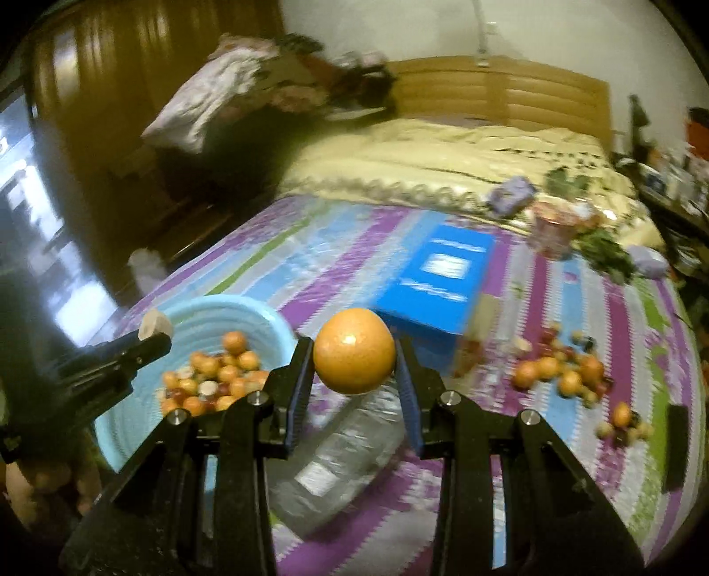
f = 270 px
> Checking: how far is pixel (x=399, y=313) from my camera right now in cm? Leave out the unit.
22.1
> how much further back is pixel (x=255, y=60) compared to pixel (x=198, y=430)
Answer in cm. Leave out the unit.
93.1
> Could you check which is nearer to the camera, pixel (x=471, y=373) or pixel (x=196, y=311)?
pixel (x=471, y=373)
